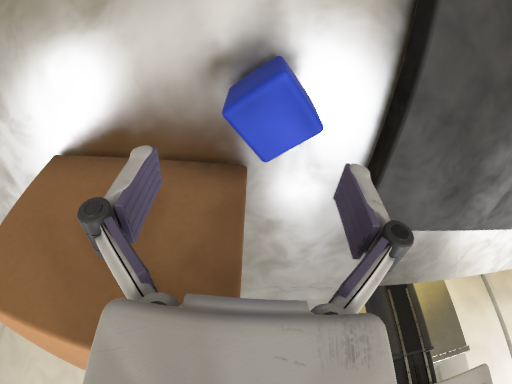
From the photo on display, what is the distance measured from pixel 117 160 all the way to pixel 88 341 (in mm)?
172

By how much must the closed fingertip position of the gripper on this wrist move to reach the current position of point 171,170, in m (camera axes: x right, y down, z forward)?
(-0.073, -0.009, 0.090)

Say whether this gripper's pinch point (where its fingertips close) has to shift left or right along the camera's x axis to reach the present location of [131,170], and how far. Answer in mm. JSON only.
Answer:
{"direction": "left", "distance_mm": 53}

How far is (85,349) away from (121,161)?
174 millimetres

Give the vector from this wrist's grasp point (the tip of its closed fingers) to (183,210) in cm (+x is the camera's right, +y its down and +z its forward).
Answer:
(-5.2, 2.5, 5.6)

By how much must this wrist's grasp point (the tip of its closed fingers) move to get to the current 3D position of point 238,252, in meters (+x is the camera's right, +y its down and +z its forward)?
(-0.009, 0.050, 0.034)

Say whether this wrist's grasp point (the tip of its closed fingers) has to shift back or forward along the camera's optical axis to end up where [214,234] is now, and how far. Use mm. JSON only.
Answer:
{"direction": "forward", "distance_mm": 42}

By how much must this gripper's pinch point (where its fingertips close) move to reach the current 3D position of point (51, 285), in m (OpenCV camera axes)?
(-0.131, 0.072, -0.008)

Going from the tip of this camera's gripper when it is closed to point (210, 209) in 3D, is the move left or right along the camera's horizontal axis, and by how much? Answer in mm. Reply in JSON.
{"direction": "left", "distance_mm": 31}

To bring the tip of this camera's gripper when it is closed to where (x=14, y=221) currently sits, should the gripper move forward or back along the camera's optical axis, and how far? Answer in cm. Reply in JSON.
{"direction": "forward", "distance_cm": 2.1}

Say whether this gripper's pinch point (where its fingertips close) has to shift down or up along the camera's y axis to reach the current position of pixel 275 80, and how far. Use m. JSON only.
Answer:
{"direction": "up", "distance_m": 0.054}

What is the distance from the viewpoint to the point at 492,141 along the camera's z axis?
17.9 cm

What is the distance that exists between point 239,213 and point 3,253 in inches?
7.80

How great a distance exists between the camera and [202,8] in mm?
152

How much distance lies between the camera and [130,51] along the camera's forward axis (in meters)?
0.170

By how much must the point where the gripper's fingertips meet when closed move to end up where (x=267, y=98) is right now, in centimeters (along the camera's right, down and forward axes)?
(1.0, -4.5, 1.4)

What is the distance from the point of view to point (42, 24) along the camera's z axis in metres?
0.140

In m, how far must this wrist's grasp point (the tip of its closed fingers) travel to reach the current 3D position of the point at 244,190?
0.082

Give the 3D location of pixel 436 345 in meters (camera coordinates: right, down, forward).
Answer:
(1.140, 0.970, 1.178)

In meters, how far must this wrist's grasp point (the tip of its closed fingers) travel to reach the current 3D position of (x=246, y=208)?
0.150
